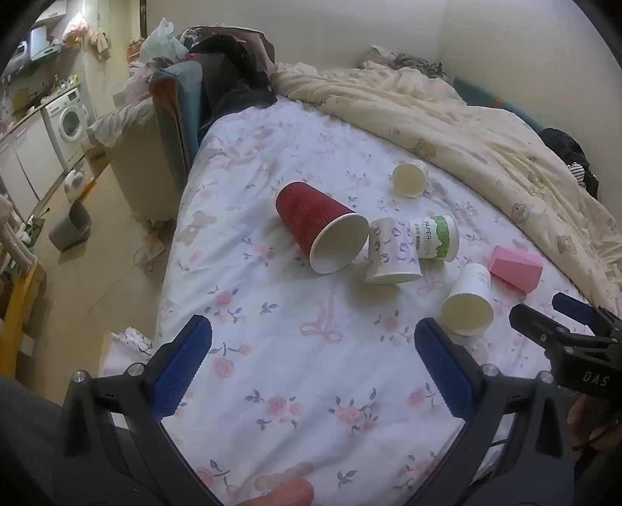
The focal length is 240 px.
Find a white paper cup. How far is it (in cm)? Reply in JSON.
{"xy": [467, 313], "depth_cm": 24.4}
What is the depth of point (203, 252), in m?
0.285
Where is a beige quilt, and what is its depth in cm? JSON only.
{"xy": [486, 148], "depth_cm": 53.7}
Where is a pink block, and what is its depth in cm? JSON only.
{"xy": [510, 267], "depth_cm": 29.8}
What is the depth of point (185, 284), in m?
0.252
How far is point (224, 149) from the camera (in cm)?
46.5
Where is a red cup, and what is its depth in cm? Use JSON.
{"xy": [329, 232], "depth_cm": 26.6}
